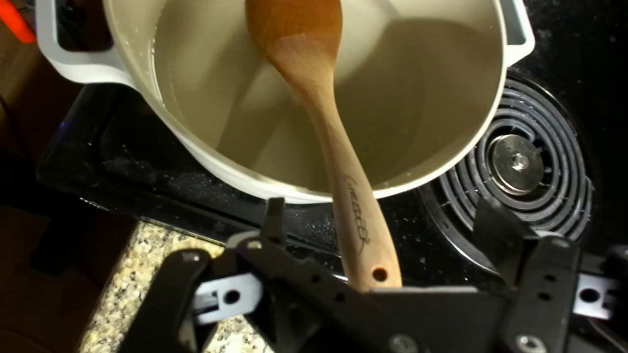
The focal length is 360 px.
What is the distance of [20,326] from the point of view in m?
0.96

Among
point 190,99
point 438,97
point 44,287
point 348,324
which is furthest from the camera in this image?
point 44,287

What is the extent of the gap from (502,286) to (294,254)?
0.20m

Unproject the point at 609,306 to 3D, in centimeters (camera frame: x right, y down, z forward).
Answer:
(9.2, 4.0, 11.2)

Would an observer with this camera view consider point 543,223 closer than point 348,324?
No

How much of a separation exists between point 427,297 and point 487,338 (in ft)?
0.06

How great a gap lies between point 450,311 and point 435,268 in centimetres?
24.8

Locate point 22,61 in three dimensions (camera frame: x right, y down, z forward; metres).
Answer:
(-0.850, -0.336, 1.043)

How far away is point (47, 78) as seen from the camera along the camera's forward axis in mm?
1049

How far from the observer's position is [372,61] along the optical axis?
12.91 inches

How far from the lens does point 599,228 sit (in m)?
0.38

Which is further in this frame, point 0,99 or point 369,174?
point 0,99

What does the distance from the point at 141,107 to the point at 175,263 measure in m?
0.22

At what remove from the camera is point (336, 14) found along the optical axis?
0.30 meters

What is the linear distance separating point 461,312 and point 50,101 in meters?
1.27

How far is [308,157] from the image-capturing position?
0.947ft

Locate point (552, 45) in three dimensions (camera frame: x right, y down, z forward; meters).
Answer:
(0.281, -0.157, 0.428)

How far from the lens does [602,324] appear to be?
11.5cm

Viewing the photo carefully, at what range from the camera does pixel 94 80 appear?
0.19 meters

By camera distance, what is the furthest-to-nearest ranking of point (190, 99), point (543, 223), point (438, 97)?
point (543, 223) → point (438, 97) → point (190, 99)

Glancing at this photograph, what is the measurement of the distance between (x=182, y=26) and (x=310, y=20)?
102mm

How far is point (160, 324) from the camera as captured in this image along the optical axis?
0.08 meters
